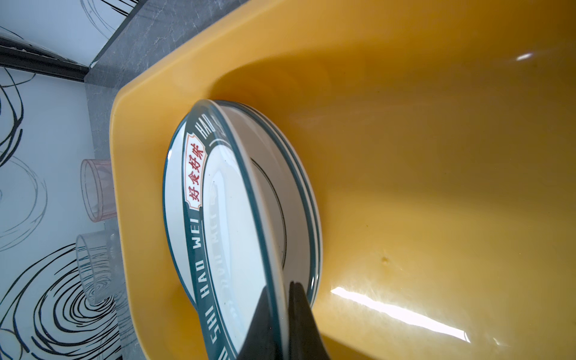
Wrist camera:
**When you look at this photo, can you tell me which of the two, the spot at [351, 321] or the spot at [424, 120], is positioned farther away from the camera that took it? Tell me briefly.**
Farther: the spot at [351, 321]

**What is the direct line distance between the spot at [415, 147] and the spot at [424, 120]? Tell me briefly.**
Looks like 1.4 cm.

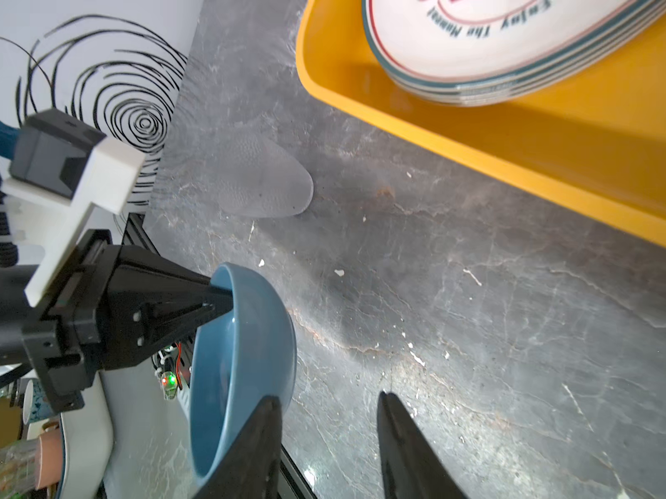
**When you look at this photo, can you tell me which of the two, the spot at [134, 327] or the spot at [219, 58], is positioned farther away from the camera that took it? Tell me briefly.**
Farther: the spot at [219, 58]

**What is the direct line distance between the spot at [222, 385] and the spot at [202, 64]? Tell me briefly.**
Looks like 47.4 cm.

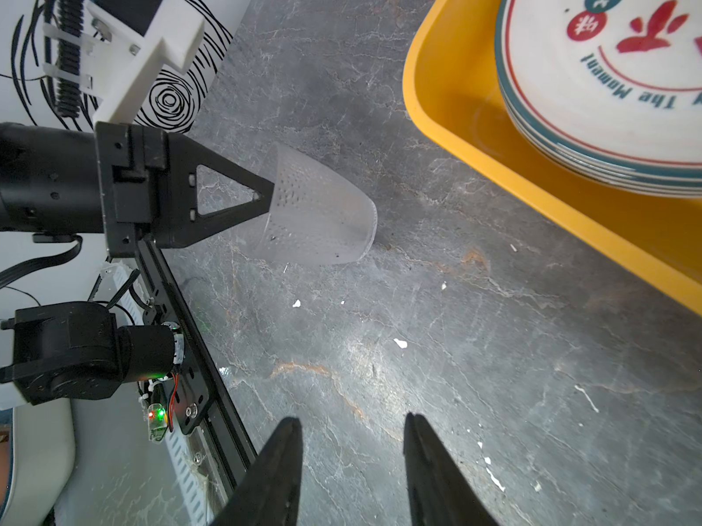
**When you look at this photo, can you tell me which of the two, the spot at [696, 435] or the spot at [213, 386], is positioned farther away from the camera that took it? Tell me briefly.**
Farther: the spot at [213, 386]

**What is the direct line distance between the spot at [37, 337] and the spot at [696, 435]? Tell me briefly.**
Looks like 47.6 cm.

